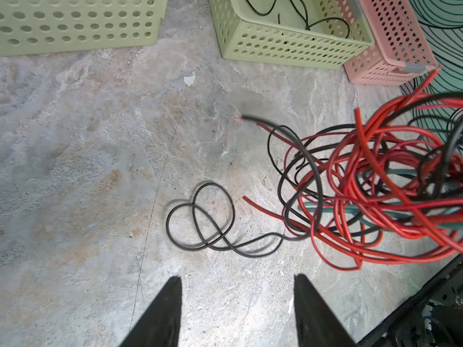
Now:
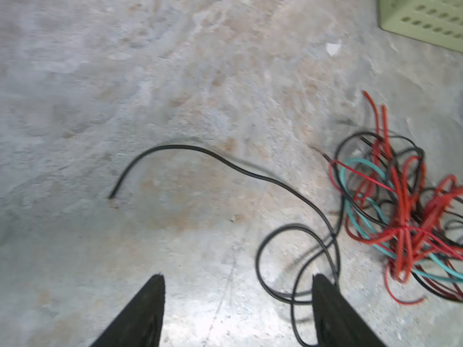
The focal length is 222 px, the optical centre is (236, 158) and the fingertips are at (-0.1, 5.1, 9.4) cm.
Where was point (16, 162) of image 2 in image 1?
out of view
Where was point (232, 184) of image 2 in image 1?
[124, 207]
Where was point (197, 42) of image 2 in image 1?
[65, 98]
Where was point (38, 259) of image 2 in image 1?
out of view
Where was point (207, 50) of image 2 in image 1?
[76, 103]
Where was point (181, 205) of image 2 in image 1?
[79, 239]
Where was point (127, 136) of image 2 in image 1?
[8, 196]
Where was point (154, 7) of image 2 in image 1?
[12, 75]
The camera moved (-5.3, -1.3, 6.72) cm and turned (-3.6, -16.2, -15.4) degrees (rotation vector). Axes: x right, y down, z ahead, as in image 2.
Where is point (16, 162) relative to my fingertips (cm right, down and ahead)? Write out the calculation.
In image 1: out of view, so can't triangulate
Depth by eye ~ 17.0 cm
Right of the camera = (x - centre x) * depth / focal length = (16 - 236) * 17.0 / 222 = -16.8 cm
Down from the camera = (y - centre y) * depth / focal length = (162 - 158) * 17.0 / 222 = 0.3 cm
From the fingertips = (right, down, depth) - fingertips = (-16.8, 0.3, 17.0) - (-0.1, 5.1, 9.4) = (-16.7, -4.8, 7.6) cm
If I closed now, would that point be between the fingertips? no
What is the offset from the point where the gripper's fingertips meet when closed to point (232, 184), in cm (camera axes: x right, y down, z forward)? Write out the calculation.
In image 1: (124, 207)
Lens distortion: small
Corrected for the turn = (124, 207) rotated by (3.6, 16.2, 15.4) degrees = (188, 168)
Parallax in x = 188 - 232 = -44 px
Pixels from centre = 188 - 236 = -48 px
Depth = (focal length * move right - pixels from centre * move ahead) / parallax = (222 * (-5.3) - (-48) * 6.72) / (-44) = (-1176.6 - (-322.56)) / (-44) = -854.04 / (-44) = 19.4 cm
Right of the camera ~ -0.4 cm
Down from the camera ~ 2.1 cm
From the fingertips = (right, down, depth) - fingertips = (-0.4, 2.1, 19.4) - (-0.1, 5.1, 9.4) = (-0.3, -3.0, 10.0) cm
If I closed now, would that point be between the fingertips? no
